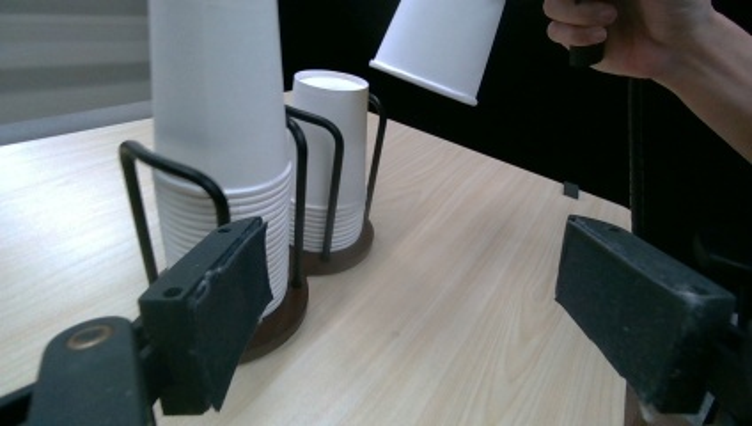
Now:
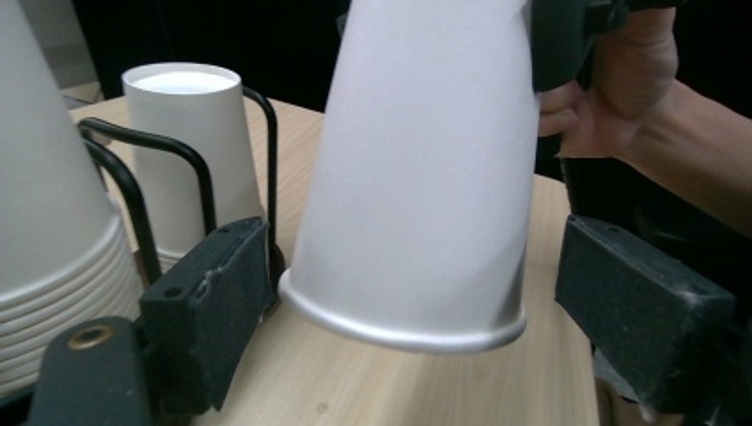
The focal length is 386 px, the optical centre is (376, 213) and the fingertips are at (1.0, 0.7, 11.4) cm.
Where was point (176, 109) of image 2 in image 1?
[326, 99]
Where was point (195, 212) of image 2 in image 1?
[326, 181]
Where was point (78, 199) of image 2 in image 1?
[279, 143]
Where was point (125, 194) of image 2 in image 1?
[298, 147]
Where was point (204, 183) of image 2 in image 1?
[338, 153]
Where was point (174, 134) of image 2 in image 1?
[323, 116]
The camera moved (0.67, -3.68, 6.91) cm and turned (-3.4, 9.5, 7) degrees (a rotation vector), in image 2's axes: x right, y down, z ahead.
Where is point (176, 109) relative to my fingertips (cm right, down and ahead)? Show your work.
In image 1: (326, 99)
Lens distortion: small
With the camera's turn undone = (326, 99) rotated by (3.4, -9.5, -7) degrees = (241, 80)
Disparity in x = 241 - 176 = 65 px
Pixels from centre = 241 - 376 = -135 px
Depth = (focal length × move right - pixels from centre × move ahead) / disparity = (386 × 0.67 - (-135) × 6.91) / 65 = (258.62 - (-932.85)) / 65 = 1191.47 / 65 = 18.3 cm
Right of the camera = (x - centre x) × depth / focal length = (176 - 376) × 18.3 / 386 = -9.5 cm
Down from the camera = (y - centre y) × depth / focal length = (109 - 213) × 18.3 / 386 = -4.9 cm
Offset = (right, down, depth) - fingertips = (-9.5, -4.9, 18.3) - (1.0, 0.7, 11.4) = (-10.5, -5.6, 6.9) cm
Is that point where the fingertips would close? no
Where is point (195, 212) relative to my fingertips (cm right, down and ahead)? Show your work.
In image 1: (326, 181)
Lens distortion: small
With the camera's turn undone = (326, 181) rotated by (3.4, -9.5, -7) degrees = (253, 167)
Disparity in x = 253 - 195 = 58 px
Pixels from centre = 253 - 376 = -123 px
Depth = (focal length × move right - pixels from centre × move ahead) / disparity = (386 × 0.67 - (-123) × 6.91) / 58 = (258.62 - (-849.93)) / 58 = 1108.55 / 58 = 19.1 cm
Right of the camera = (x - centre x) × depth / focal length = (195 - 376) × 19.1 / 386 = -9.0 cm
Down from the camera = (y - centre y) × depth / focal length = (212 - 213) × 19.1 / 386 = 0.0 cm
Offset = (right, down, depth) - fingertips = (-9.0, 0.0, 19.1) - (1.0, 0.7, 11.4) = (-10.0, -0.7, 7.7) cm
Is that point where the fingertips would close? no
